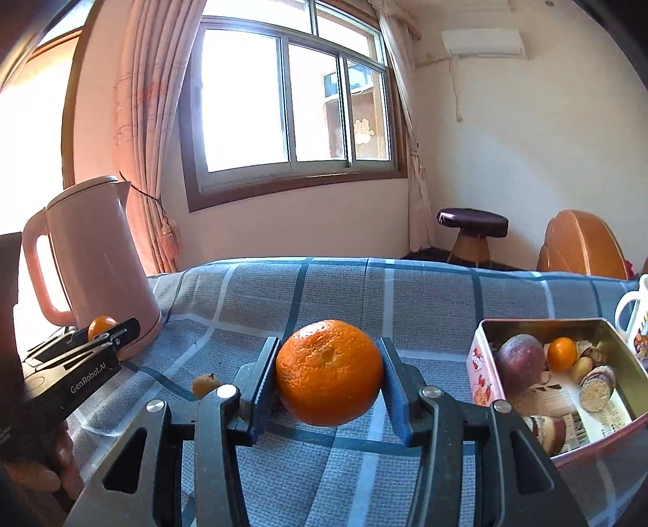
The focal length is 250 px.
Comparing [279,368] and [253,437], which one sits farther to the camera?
[279,368]

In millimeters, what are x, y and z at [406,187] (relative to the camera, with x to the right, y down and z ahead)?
(732, -844, 2094)

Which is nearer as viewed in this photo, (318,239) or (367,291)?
(367,291)

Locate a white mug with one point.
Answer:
[634,320]

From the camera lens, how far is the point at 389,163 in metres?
1.932

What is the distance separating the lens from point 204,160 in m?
0.929

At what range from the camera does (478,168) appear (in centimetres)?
181.7

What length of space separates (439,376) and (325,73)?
1868 mm

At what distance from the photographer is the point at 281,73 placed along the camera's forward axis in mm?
1054

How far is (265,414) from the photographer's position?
0.079 meters

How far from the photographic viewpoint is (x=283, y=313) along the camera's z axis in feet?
0.923

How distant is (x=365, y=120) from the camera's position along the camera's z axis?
1696 millimetres

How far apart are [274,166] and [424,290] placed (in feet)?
3.960

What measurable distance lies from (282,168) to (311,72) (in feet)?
2.505

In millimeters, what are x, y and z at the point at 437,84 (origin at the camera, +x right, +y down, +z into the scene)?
(1072, -1882, 1684)

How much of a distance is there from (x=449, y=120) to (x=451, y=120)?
0.075 feet

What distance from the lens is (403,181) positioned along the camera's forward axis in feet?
6.695

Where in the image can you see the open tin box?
[543,324]

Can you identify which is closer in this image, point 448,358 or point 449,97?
point 448,358

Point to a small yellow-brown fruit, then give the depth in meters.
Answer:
[205,384], 0.186 meters

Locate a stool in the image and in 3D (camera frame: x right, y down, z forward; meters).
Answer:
[472,231], at (1.106, -0.360, 1.635)
